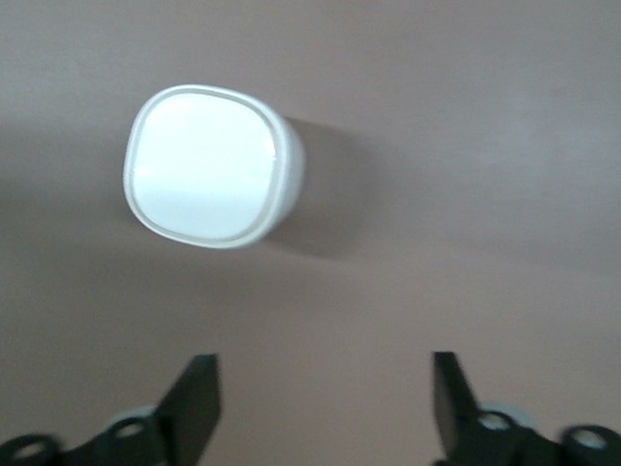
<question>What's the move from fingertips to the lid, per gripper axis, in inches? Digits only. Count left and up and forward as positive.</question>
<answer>[4.7, 1.5, 9.5]</answer>
